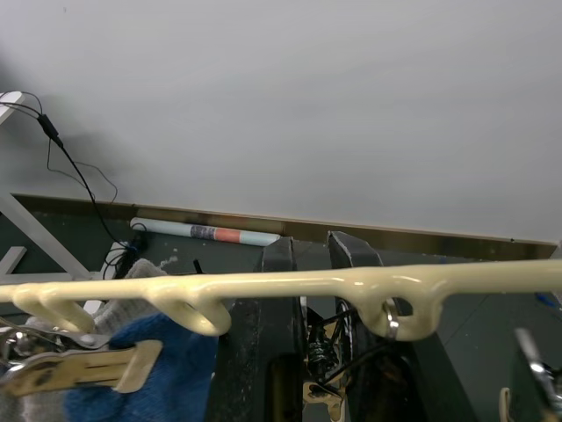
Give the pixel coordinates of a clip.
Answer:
[98,369]

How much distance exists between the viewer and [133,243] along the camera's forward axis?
3.877 feet

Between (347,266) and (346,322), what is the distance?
1.2 centimetres

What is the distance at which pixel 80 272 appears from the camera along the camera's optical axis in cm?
104.1

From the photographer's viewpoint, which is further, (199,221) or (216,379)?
(199,221)

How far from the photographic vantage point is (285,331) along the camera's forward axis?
61mm

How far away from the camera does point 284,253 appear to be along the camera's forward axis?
0.081 m

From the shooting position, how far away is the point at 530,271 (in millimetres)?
61

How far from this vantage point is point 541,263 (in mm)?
64

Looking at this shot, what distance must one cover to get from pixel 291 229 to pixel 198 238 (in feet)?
1.099

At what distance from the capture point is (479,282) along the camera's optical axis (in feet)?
0.200

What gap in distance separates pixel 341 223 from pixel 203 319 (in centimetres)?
104.3

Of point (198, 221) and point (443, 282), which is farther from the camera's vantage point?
point (198, 221)

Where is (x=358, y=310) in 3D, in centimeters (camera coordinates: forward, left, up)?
(6.3, -1.4, -1.9)

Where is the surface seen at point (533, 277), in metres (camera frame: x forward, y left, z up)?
(0.060, -0.045, -0.012)

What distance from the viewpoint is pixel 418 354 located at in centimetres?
6.3

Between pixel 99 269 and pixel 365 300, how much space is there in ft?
4.290

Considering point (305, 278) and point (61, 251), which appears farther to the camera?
point (61, 251)
